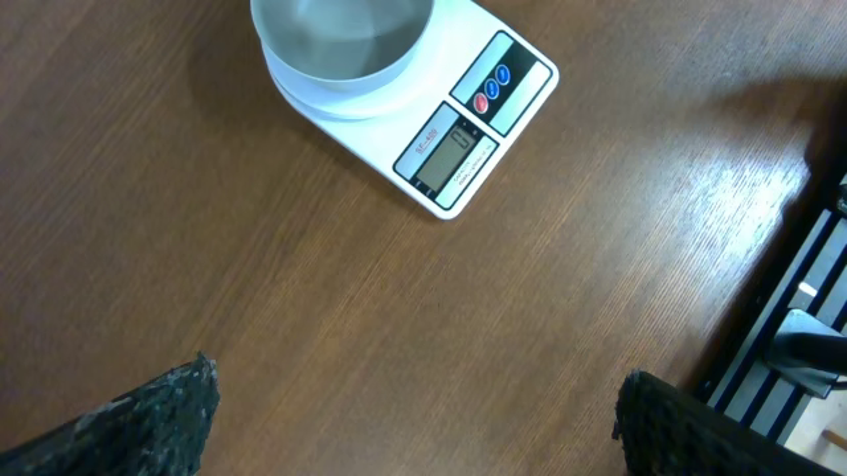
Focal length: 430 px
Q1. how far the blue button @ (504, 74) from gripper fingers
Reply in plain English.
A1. 29.7 cm.

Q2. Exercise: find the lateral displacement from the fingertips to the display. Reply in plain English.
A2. For the display: 2.3 cm right.

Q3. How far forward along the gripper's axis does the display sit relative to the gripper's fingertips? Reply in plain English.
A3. About 25.8 cm along the axis.

